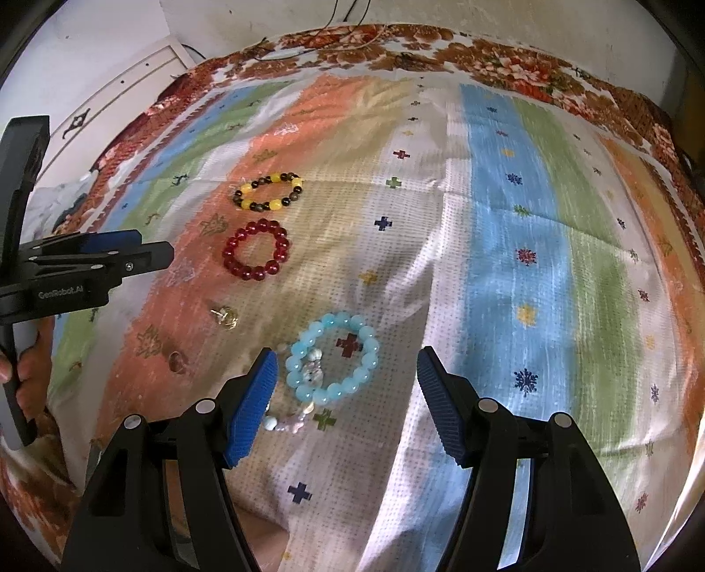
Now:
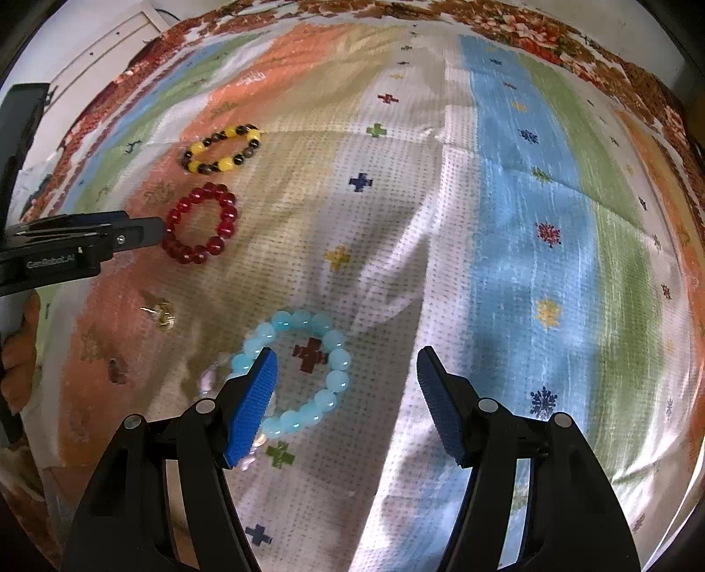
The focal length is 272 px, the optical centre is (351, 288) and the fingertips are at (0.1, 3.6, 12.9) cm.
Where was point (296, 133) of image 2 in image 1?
[331, 182]
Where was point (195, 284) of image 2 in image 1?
[256, 295]
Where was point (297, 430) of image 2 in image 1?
[339, 399]
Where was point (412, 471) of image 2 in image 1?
[426, 428]
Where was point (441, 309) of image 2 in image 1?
[443, 311]
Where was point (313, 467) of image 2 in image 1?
[351, 426]
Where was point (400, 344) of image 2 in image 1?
[414, 334]
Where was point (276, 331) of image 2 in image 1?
[324, 328]
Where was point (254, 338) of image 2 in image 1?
[307, 333]
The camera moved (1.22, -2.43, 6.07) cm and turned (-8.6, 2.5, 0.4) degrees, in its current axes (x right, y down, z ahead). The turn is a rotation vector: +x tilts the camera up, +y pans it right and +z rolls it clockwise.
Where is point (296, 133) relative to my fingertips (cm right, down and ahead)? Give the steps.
In image 1: (331, 182)
Lens distortion: too large to triangulate
Depth: about 20.2 cm
Right of the camera: about -4.7 cm
Down from the camera: about -13.4 cm
From the fingertips = (right, down, depth) - fingertips = (-4.7, -13.4, 20.2) - (0.1, 3.6, 12.9) = (-4.8, -17.0, 7.3) cm
Is that point where the fingertips would close? no
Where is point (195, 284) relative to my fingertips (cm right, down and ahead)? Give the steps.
In image 1: (256, 295)
Lens distortion: too large to triangulate
Depth: about 16.1 cm
Right of the camera: about -10.5 cm
Down from the camera: about -0.3 cm
From the fingertips = (right, down, depth) - fingertips = (-10.5, -0.3, 16.1) - (0.1, 3.6, 12.9) = (-10.6, -3.9, 3.2) cm
Is that point where the fingertips would close? no
